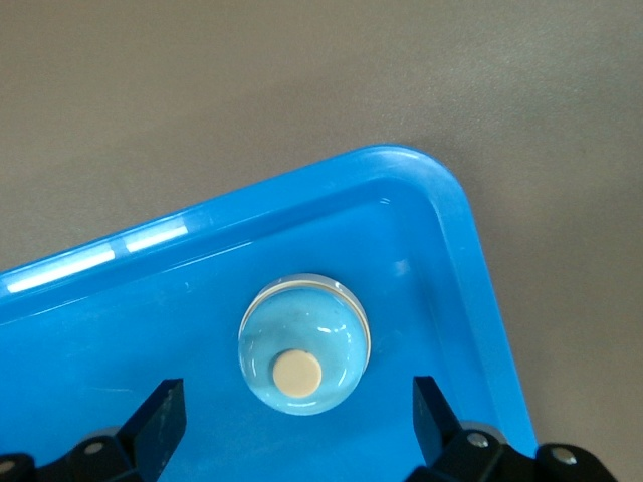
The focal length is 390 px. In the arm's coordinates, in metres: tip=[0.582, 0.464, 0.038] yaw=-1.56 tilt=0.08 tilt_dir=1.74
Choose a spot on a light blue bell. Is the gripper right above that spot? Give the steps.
Light blue bell: pixel (304, 344)
Going straight down, the gripper lands at: (298, 384)
Gap right in the image ≈ 0.004 m
Gap up in the image ≈ 0.018 m
Image right, in the arm's axes = (cos(yaw), sin(yaw)) = (cos(-1.56), sin(-1.56)) = (0.011, -1.000)
Image up, in the arm's axes = (-sin(yaw), cos(yaw)) = (1.000, 0.011)
Move = gap right · image right + gap up · image up = 0.004 · (0.011, -1.000) + 0.018 · (1.000, 0.011) = (0.018, -0.004) m
Target = tip + move = (0.582, 0.464) + (0.018, -0.004) = (0.600, 0.460) m
Length of the move = √(0.018² + (-0.004)²) = 0.018 m
Lined up (within 0.02 m)? 0.018 < 0.02, so yes
